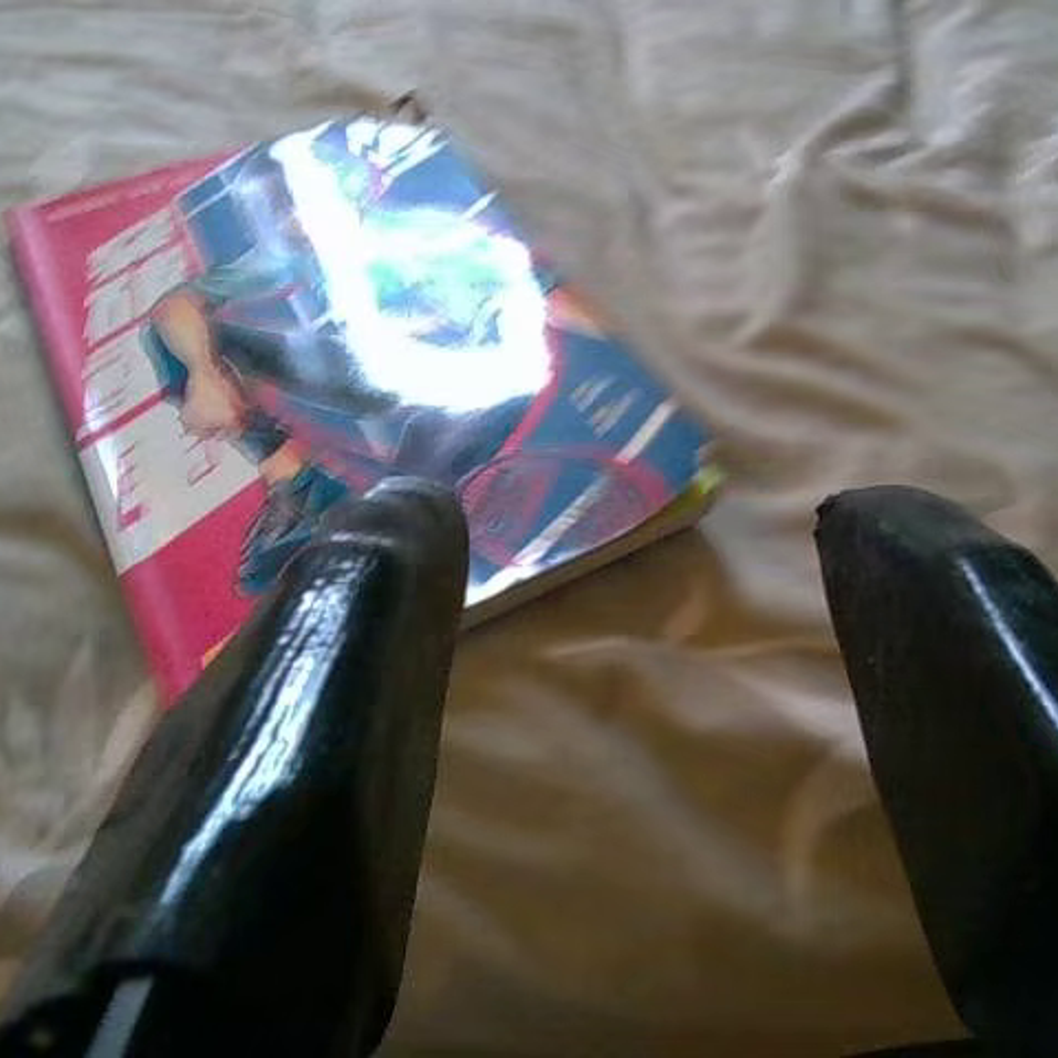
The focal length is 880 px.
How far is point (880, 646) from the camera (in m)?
0.084
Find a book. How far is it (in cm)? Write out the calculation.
Location: (311, 314)
Endpoints: (80, 459), (597, 318)
Size in the image = √((597 - 80)² + (459 - 318)²) = 536 px
True size ≈ 14.7 cm
Depth = focal length × true size / size in the image = 880 × 14.7 / 536 = 24.1 cm
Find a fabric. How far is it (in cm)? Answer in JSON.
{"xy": [992, 254], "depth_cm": 32.8}
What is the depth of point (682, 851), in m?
0.214
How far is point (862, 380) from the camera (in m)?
0.281
